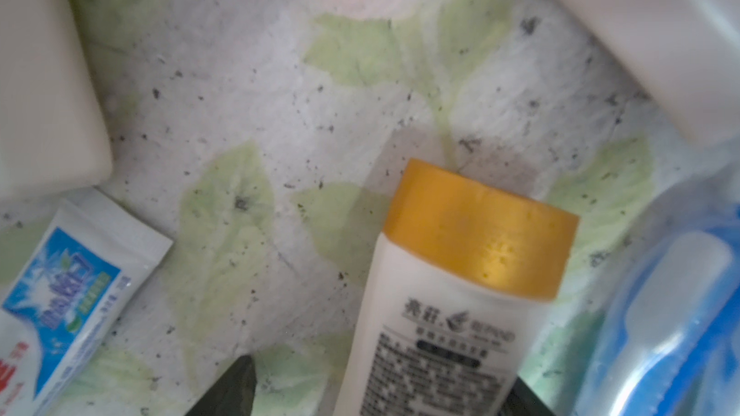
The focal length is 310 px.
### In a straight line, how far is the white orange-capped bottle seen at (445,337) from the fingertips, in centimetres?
4.5 cm.

